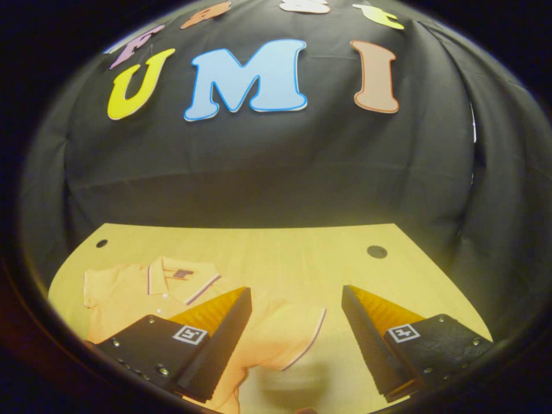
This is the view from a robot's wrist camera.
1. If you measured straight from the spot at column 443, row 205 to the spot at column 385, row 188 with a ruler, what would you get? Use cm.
A straight line from the spot at column 443, row 205 to the spot at column 385, row 188 would be 24.2 cm long.
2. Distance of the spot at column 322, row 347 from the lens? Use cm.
The camera is separated from the spot at column 322, row 347 by 17.0 cm.
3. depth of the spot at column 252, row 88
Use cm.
Relative to the camera, the spot at column 252, row 88 sits at a depth of 36.7 cm.
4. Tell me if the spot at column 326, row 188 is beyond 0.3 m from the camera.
Yes
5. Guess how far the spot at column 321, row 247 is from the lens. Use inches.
Seen from the camera, the spot at column 321, row 247 lies at a depth of 15.4 in.
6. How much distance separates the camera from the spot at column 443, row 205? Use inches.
The spot at column 443, row 205 has a depth from the camera of 15.9 in.
